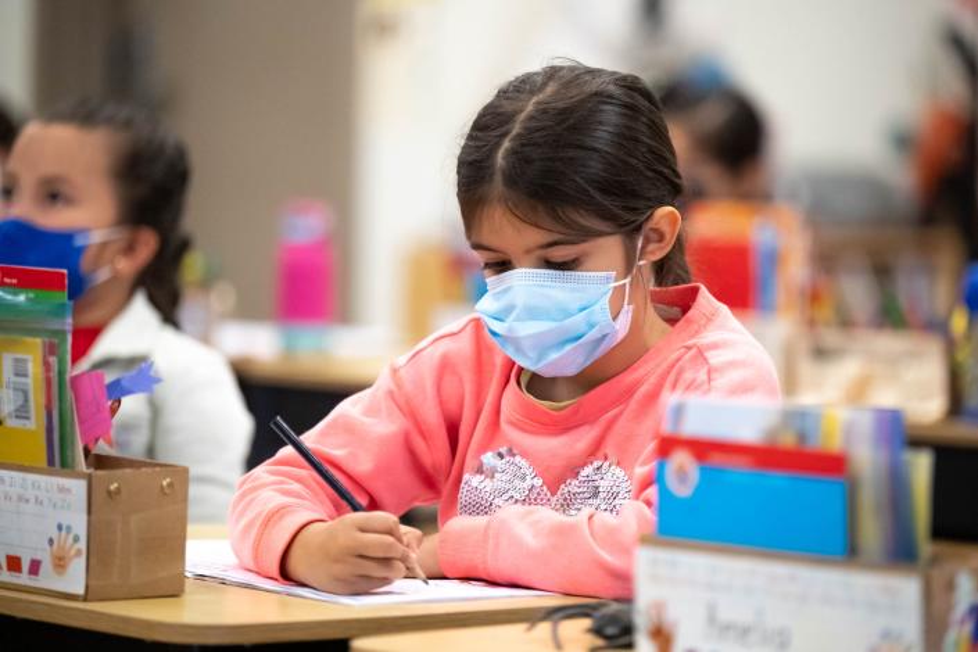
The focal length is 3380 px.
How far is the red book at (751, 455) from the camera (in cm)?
251.2
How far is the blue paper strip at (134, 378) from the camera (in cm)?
287.7
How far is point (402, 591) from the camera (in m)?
2.827
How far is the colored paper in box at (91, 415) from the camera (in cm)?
282.3
